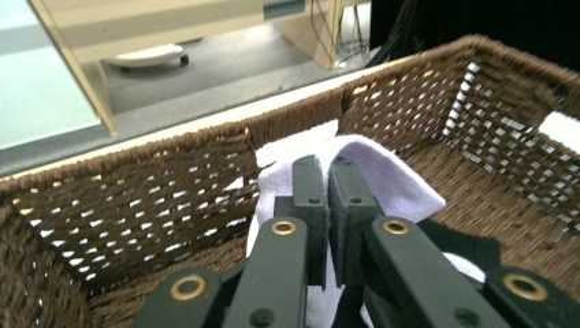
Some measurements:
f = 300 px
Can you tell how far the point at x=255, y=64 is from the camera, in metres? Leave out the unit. 1.785
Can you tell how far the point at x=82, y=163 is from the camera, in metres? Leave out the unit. 0.166
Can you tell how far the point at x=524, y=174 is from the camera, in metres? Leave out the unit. 0.273
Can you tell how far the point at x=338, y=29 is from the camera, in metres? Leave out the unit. 1.630
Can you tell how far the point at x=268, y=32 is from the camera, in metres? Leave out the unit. 2.121
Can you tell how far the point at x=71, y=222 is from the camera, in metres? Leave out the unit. 0.183
